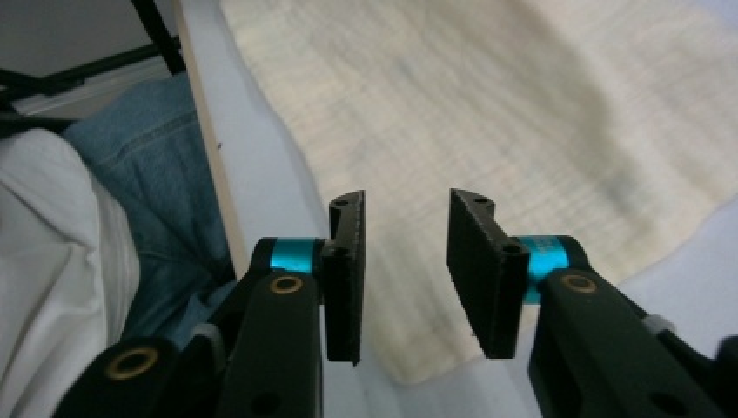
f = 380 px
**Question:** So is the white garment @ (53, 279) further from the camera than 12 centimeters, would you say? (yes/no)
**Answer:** yes

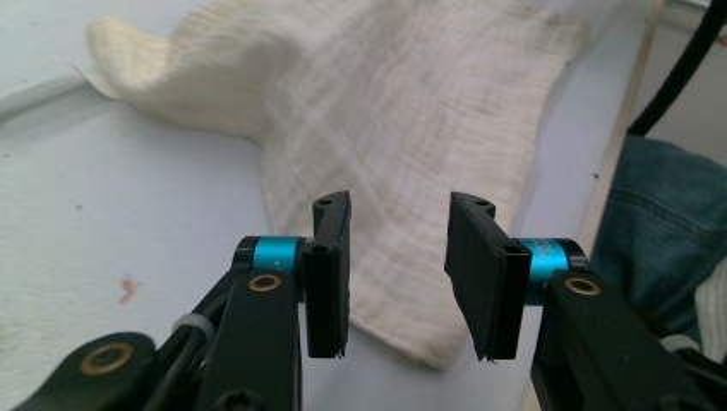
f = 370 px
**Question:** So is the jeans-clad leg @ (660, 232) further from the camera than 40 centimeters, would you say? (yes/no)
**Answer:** no

